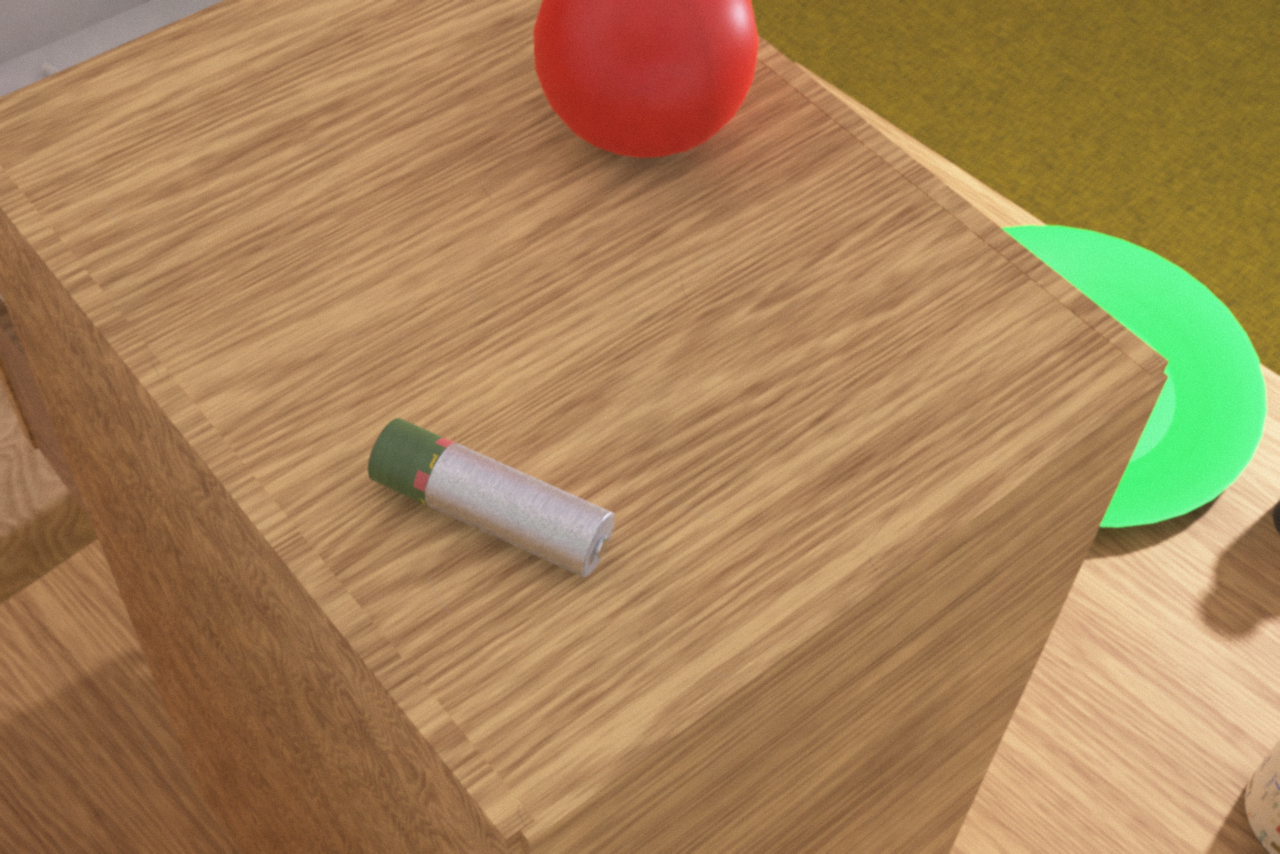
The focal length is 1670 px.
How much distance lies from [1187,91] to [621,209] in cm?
197.7

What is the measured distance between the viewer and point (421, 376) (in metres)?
0.48

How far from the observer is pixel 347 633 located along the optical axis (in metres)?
0.42

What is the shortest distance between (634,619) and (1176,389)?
77.5 centimetres

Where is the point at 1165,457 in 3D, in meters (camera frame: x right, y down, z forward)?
(0.338, 0.020, 1.075)

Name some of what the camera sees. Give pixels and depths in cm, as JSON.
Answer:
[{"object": "battery", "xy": [491, 496], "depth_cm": 43.1}]

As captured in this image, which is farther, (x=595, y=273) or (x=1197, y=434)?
(x=1197, y=434)

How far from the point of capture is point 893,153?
21.21 inches

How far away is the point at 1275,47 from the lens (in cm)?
236.6

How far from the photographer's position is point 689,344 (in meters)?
0.49

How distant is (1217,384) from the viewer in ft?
3.63

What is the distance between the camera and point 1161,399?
1.11m

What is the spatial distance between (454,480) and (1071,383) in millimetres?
182

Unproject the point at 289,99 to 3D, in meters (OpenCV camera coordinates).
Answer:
(-0.114, -0.107, 0.544)

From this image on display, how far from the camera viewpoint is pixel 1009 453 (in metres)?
0.47

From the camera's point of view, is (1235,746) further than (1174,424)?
No

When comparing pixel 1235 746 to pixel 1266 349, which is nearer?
pixel 1235 746

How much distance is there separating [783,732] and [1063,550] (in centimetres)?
12.8
